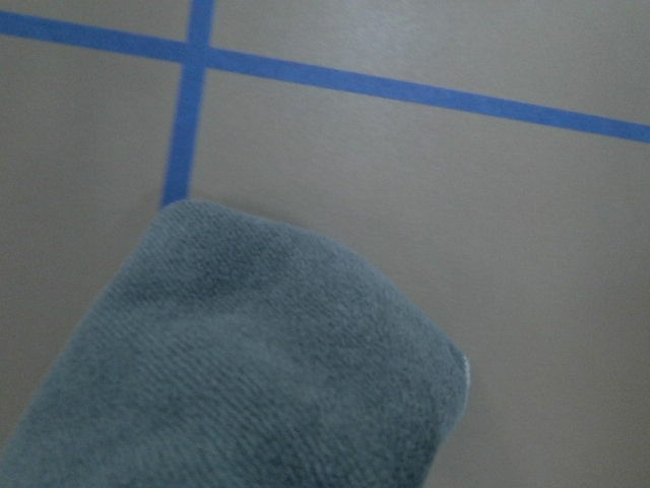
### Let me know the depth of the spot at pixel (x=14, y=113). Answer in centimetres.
17.9 centimetres

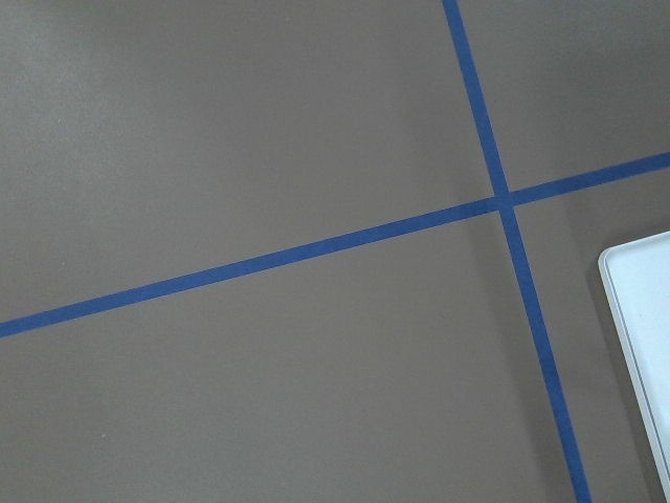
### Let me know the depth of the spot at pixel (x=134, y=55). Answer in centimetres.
34.6 centimetres

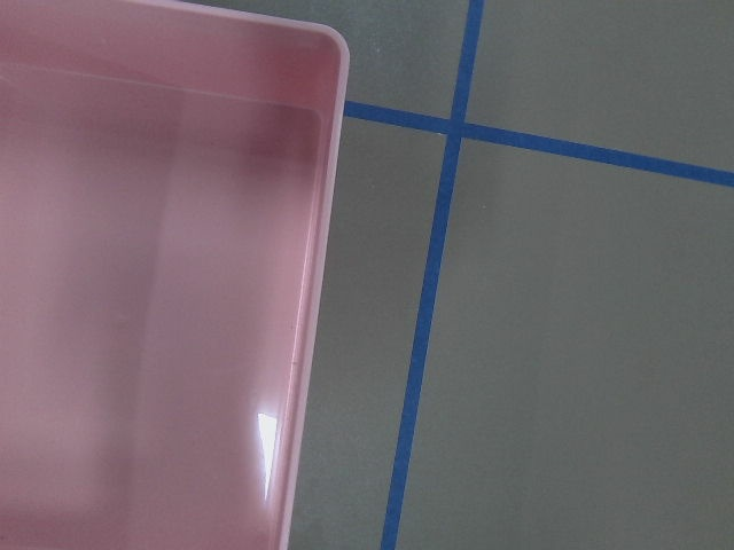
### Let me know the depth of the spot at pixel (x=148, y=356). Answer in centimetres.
33.9 centimetres

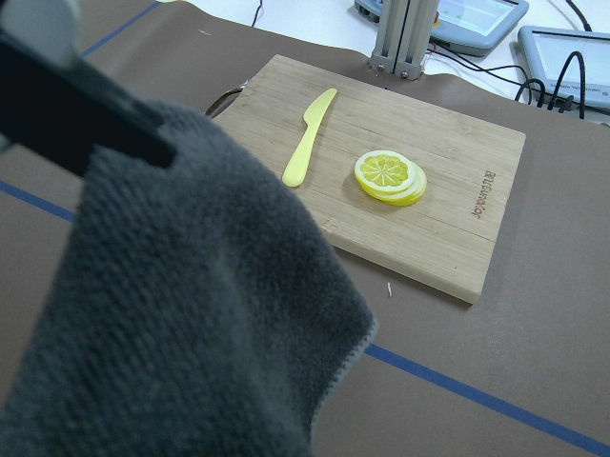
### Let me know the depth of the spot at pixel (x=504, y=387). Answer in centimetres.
33.9 centimetres

